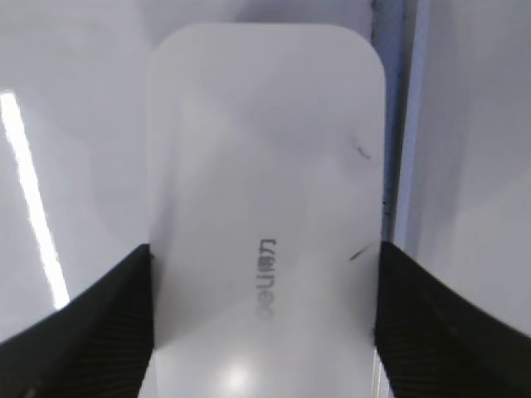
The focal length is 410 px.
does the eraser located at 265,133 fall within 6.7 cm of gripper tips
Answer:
Yep
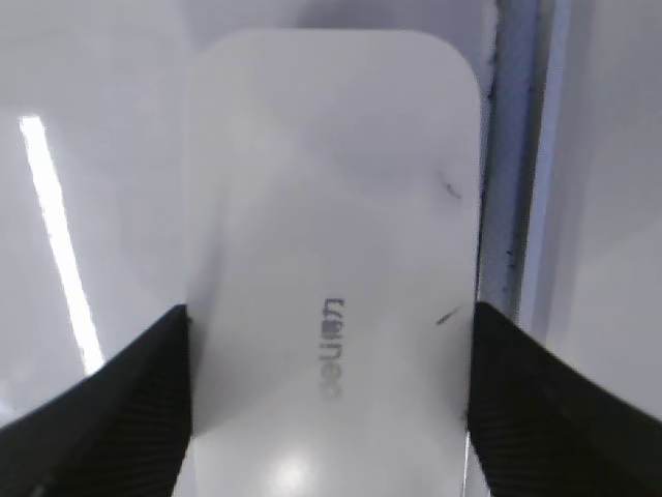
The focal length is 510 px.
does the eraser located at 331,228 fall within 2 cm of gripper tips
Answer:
Nope
